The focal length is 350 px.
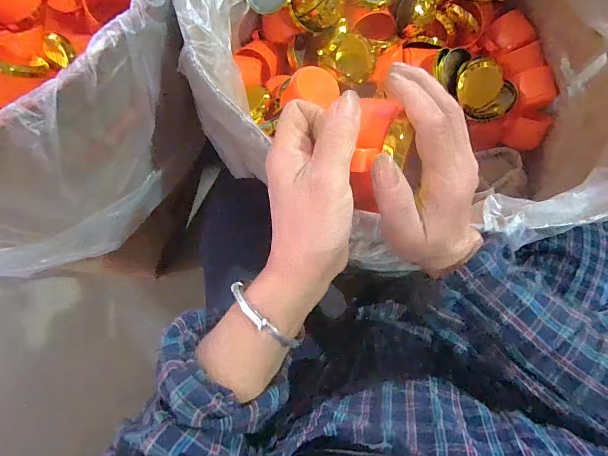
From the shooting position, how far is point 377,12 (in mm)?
592

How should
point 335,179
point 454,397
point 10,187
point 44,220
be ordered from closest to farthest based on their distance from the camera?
1. point 335,179
2. point 454,397
3. point 10,187
4. point 44,220

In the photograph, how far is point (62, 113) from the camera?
0.354m

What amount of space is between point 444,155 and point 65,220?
1.506ft

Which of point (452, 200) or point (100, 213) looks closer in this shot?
point (452, 200)

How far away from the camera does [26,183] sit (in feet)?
1.231

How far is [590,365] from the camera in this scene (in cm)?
25.2

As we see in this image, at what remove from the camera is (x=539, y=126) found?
2.133 ft

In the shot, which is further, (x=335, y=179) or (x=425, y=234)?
(x=425, y=234)

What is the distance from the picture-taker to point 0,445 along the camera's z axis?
3.717 feet

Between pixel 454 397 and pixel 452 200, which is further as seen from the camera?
pixel 454 397

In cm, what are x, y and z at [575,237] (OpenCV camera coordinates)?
(34.0, 1.0, 43.0)

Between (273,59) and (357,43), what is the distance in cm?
18.2

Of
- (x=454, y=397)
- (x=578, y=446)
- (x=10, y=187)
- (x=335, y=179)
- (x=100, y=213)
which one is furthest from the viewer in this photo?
(x=100, y=213)

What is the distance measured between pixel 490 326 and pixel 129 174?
1.537 ft

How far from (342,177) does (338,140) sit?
0.073 feet

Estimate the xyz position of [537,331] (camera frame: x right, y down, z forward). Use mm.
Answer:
(173, 75, 260)

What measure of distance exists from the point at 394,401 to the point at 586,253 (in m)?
0.330

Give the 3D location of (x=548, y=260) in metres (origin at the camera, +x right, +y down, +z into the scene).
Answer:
(0.309, 0.040, 0.439)

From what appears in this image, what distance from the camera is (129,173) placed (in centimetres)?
48.9

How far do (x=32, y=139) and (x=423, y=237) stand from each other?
37.2 cm

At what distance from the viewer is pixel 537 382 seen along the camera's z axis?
26.5cm

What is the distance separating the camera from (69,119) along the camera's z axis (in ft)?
1.203
